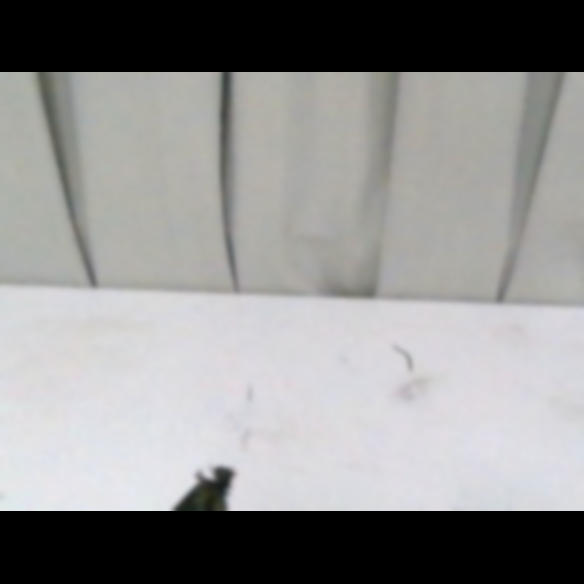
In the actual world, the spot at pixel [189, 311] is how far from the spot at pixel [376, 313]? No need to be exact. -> Straight line: 156 mm.
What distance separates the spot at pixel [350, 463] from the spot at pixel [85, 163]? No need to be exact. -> Somewhere around 306 mm.
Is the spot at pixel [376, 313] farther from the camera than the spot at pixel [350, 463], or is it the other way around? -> The spot at pixel [376, 313] is further.
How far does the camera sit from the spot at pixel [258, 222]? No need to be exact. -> The camera is 677 mm from the spot at pixel [258, 222].
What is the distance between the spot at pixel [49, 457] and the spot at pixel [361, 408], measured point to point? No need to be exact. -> approx 212 mm
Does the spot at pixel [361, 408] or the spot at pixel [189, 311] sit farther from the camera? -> The farther one is the spot at pixel [189, 311].
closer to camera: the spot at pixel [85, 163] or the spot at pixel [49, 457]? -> The spot at pixel [49, 457], I think.
